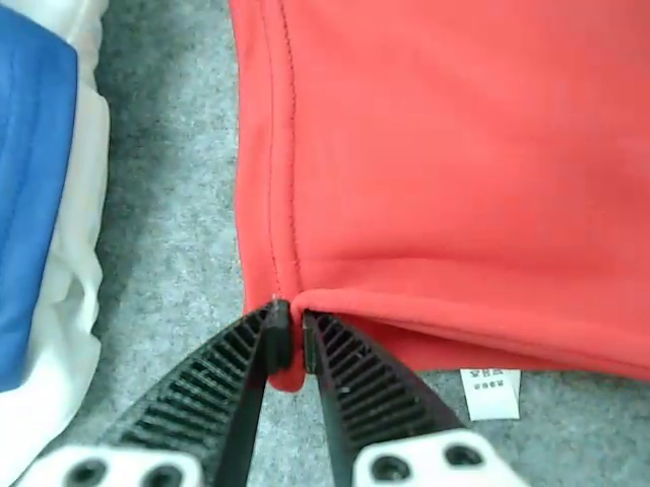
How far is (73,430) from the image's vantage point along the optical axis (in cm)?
16.7

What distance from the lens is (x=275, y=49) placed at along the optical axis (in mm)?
150

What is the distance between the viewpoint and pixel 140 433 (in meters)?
0.079

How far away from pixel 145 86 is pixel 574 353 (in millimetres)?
160

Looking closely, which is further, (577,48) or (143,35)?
(143,35)

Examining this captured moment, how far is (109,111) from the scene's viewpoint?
169 millimetres

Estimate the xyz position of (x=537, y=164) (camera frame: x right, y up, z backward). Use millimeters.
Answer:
(63, 21, -132)

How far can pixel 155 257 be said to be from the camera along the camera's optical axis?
0.164 metres

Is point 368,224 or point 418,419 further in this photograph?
point 368,224

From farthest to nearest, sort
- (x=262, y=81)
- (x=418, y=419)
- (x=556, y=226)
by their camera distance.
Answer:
(x=262, y=81) → (x=556, y=226) → (x=418, y=419)

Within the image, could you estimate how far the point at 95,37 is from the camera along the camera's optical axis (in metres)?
0.146

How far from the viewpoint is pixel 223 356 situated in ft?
0.333

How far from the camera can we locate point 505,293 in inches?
5.09

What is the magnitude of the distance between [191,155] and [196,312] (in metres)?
0.055

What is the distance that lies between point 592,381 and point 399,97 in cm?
10.3

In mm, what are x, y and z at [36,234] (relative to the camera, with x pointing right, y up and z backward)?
(-78, 1, -130)

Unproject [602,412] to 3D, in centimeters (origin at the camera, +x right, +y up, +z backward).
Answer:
(8.5, -5.1, -13.6)

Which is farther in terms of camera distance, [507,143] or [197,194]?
[197,194]

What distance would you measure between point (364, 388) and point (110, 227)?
0.117 metres

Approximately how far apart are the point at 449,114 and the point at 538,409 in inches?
3.65

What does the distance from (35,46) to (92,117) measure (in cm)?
2.7

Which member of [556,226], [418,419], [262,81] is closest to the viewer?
[418,419]

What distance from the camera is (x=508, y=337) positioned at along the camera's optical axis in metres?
0.123
